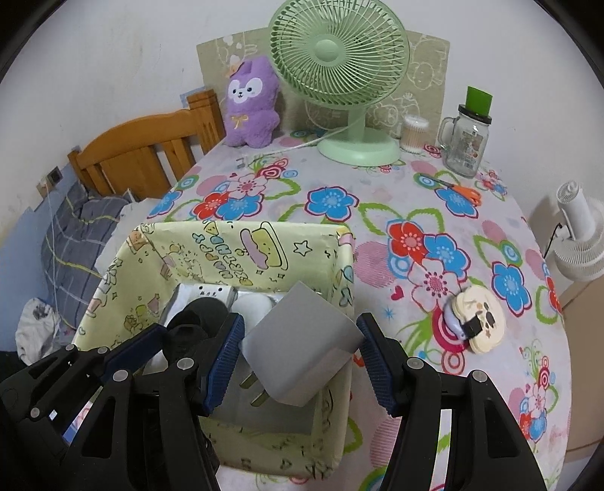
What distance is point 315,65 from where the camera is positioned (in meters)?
0.24

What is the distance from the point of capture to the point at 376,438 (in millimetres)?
142

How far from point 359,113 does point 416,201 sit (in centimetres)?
19.9

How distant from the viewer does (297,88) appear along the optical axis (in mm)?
300

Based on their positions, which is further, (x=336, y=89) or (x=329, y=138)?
(x=329, y=138)

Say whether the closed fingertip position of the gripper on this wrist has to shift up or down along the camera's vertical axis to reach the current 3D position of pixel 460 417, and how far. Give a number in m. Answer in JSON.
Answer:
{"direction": "down", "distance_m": 0.019}

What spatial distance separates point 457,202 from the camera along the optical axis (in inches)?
12.49

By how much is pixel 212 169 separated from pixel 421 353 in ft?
1.53

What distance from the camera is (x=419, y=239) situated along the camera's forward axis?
270 millimetres

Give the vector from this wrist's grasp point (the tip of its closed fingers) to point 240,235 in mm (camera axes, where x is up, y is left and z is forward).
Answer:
(54, 46, 43)

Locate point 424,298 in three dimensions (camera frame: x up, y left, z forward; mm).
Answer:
(-43, -132, 220)

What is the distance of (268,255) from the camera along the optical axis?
18.2 centimetres

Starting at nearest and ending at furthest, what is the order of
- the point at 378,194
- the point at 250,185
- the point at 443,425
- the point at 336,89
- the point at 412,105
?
1. the point at 443,425
2. the point at 336,89
3. the point at 378,194
4. the point at 250,185
5. the point at 412,105

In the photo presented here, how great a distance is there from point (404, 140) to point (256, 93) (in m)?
0.33

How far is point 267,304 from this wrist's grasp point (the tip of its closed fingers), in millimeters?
76

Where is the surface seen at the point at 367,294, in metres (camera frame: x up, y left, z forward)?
(-0.036, -0.069, 0.232)

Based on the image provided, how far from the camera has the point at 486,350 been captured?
6.17 inches

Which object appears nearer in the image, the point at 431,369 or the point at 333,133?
the point at 431,369

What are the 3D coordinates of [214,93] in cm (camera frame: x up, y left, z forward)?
(42.8, 22.1, 46.2)

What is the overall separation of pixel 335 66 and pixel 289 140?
0.848 ft

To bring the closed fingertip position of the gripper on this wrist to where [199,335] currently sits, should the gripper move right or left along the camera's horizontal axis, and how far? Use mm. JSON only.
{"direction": "left", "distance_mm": 66}

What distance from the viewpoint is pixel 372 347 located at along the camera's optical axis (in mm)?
88

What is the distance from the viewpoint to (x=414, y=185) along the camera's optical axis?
34.7 centimetres

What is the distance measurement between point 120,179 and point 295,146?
0.81 m

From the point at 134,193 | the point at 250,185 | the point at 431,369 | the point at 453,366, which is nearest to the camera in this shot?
the point at 431,369

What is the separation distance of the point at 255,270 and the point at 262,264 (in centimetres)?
1.2

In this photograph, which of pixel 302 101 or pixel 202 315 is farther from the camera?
pixel 302 101
